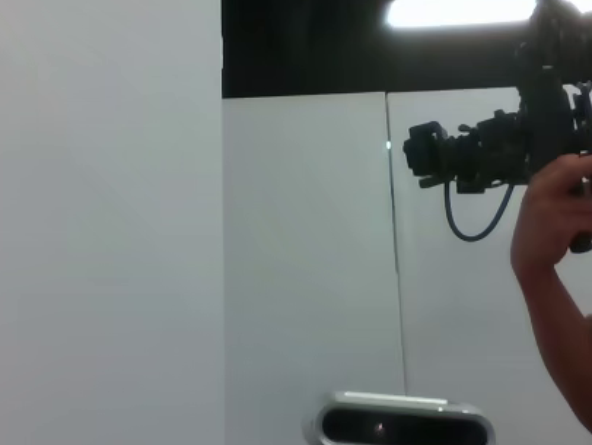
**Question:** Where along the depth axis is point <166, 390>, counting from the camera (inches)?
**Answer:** ~33.1 in

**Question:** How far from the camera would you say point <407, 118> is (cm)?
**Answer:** ~163.0 cm

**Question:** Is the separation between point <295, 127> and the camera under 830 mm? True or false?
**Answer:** False

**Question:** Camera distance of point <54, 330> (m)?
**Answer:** ~0.846 m

